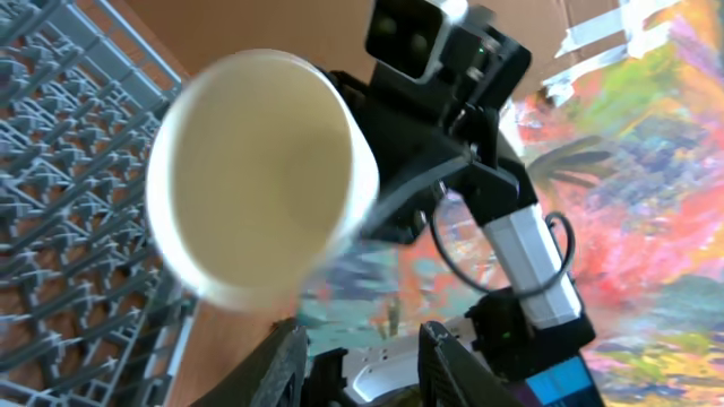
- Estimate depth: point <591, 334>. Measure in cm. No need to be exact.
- Its depth is about 40 cm.
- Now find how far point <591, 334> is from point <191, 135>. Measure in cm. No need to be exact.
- Approximately 45 cm.
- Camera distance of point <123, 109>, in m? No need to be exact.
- 0.55 m.
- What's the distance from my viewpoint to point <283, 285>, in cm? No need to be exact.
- Somewhere near 11 cm.
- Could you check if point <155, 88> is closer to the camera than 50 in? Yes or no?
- yes
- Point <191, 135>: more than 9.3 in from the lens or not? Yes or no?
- no
